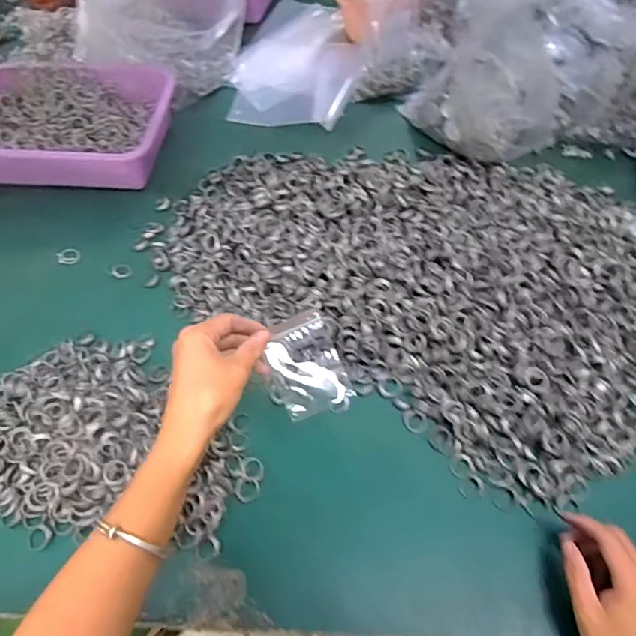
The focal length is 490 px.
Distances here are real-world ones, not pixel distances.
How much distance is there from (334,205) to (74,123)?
0.41 m

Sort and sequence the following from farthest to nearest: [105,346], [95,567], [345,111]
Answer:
[345,111] > [105,346] > [95,567]

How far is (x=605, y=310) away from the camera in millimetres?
553

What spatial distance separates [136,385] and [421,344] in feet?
1.04

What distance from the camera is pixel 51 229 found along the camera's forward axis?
0.72 metres

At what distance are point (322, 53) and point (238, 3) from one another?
16.5 centimetres

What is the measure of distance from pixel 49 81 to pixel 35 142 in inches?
4.58

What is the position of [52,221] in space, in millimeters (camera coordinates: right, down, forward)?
(-381, -135, 736)

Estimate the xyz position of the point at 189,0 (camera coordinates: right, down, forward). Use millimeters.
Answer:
(-234, -576, 962)

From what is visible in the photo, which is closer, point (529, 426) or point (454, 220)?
point (529, 426)

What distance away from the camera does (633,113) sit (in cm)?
73.1

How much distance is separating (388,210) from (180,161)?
1.152 ft

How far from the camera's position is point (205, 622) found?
1.360ft

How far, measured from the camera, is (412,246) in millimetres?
618

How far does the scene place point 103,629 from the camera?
313mm

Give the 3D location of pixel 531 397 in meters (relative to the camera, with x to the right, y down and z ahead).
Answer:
(0.225, 0.086, 0.506)

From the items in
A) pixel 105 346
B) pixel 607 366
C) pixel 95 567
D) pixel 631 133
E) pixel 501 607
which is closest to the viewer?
pixel 95 567

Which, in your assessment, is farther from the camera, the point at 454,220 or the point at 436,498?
the point at 454,220

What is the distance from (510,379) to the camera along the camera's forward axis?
522 mm

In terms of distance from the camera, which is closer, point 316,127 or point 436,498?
point 436,498

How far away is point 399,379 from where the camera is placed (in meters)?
0.53

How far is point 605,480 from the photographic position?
0.46m

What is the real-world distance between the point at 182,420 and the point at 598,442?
401mm
